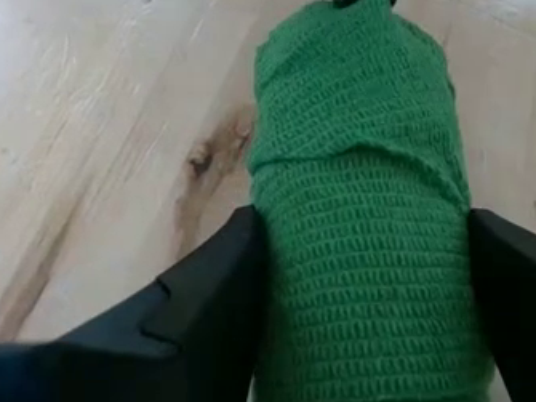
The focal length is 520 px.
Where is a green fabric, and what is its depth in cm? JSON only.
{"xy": [373, 372], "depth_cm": 8.5}
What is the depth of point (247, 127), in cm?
14.7
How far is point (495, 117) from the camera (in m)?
0.145
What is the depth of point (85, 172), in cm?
14.2
